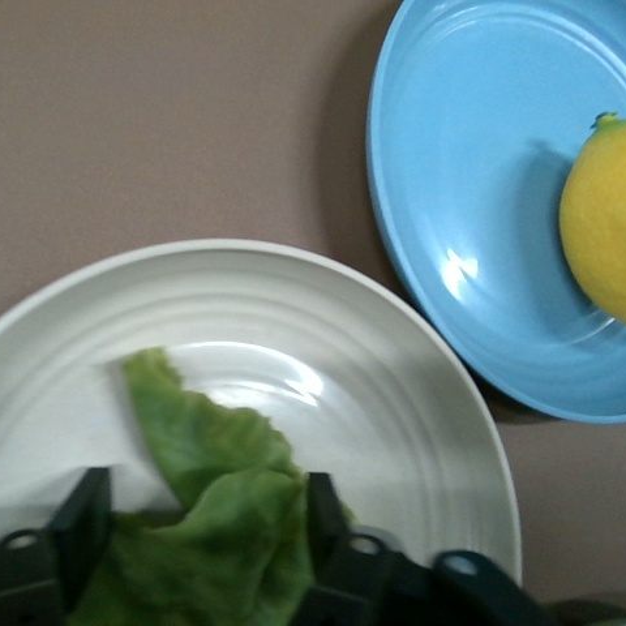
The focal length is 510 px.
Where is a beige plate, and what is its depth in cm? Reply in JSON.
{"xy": [369, 341], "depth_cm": 16.6}
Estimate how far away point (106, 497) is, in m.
0.152
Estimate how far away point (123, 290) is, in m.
0.143
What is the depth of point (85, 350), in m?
0.146
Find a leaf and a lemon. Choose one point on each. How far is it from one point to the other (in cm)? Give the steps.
Leaf: pixel (211, 450), depth ≈ 14.7 cm
Lemon: pixel (614, 222), depth ≈ 18.1 cm
Difference across the image ≈ 16.1 cm
Depth difference = 18.1 − 14.7 = 3.4 cm
Distance = √(difference across the image² + depth difference²) = √(16.1² + 3.4²) = 16.5 cm
